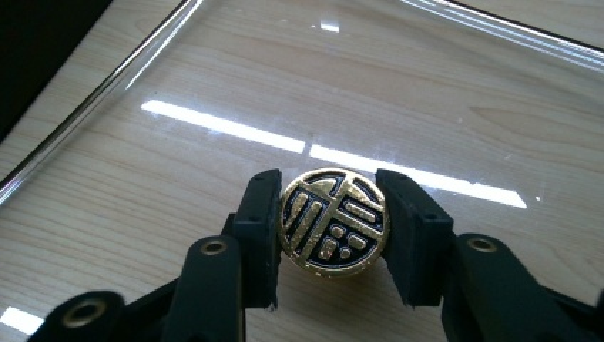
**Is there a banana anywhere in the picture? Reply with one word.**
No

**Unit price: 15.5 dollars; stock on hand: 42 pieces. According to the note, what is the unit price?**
The unit price is 15.5 dollars.

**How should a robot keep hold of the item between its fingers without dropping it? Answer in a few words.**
Grip its sides firmly and evenly.

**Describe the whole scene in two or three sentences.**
A black two-fingered gripper holds a small round gold-and-black piece with a raised, character-like design. Below it is a light wood-grain surface with a clear, shiny layer that reflects bright strips of light. A dark area fills the upper left corner.

**Along the camera's depth axis, how much farther is the spot at pixel (450, 174) than the small round knob seen at (332, 220), in cm? A rough figure will do.**
5 cm.

